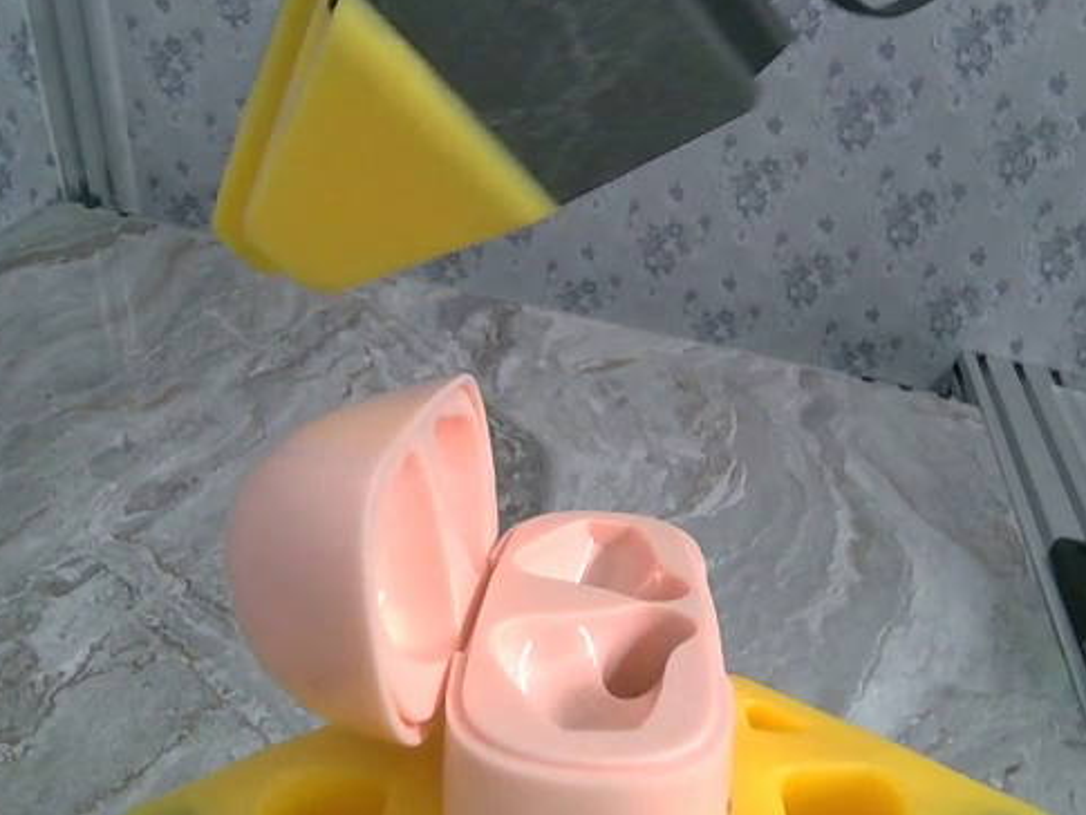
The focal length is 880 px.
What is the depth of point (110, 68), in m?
0.692
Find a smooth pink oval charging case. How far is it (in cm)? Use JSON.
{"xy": [565, 643], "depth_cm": 6.9}
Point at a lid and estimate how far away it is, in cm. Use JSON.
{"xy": [361, 538], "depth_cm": 5.9}
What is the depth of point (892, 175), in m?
0.624
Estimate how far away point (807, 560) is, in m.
0.482
